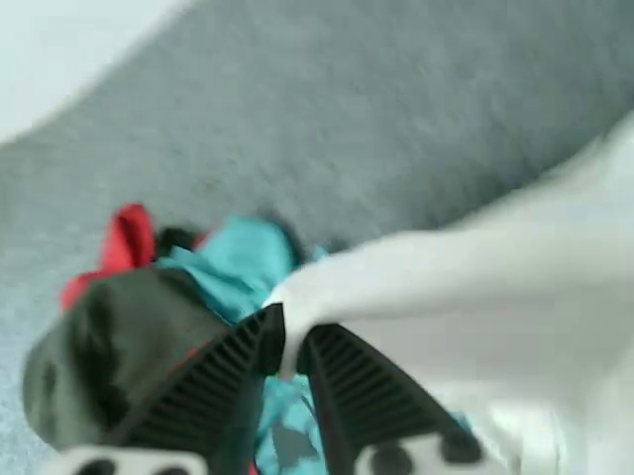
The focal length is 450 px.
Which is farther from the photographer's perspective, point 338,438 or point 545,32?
point 545,32

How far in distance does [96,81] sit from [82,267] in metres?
0.194

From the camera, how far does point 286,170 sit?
0.331 meters

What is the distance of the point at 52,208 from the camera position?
45.6 centimetres

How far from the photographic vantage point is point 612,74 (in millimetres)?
243

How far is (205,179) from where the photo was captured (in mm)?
368

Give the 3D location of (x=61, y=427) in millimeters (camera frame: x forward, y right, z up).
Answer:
(252, -142, -107)

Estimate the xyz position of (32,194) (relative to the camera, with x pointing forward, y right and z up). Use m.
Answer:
(0.477, -0.301, 0.047)

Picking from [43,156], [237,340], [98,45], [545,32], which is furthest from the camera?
[43,156]

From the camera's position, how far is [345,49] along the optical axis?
0.327 m

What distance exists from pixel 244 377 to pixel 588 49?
0.871 feet

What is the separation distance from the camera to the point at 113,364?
10.30 inches

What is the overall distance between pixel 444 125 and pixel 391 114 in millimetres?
37

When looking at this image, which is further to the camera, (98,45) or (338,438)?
(98,45)

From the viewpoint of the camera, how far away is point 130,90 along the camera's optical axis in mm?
434

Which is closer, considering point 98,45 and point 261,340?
point 261,340

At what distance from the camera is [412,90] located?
0.974 ft

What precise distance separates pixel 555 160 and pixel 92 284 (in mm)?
281

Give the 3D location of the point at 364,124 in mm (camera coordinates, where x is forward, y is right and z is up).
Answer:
(309, 34, 79)

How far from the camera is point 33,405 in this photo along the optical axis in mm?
283

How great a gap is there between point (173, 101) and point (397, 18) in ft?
0.680

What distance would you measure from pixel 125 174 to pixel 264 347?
0.352 metres

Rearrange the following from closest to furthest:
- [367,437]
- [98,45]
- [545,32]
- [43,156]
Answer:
1. [367,437]
2. [545,32]
3. [98,45]
4. [43,156]
